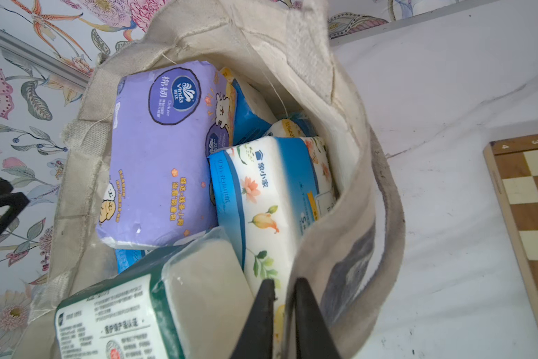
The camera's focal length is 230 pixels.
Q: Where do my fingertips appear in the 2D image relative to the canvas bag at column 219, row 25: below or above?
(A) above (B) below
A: B
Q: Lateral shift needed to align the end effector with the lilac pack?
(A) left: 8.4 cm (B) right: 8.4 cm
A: A
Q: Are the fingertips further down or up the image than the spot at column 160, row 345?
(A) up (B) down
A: A
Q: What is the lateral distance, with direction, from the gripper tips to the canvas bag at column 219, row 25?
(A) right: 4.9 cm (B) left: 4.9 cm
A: B
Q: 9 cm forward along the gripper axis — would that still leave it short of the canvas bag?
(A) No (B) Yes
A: B
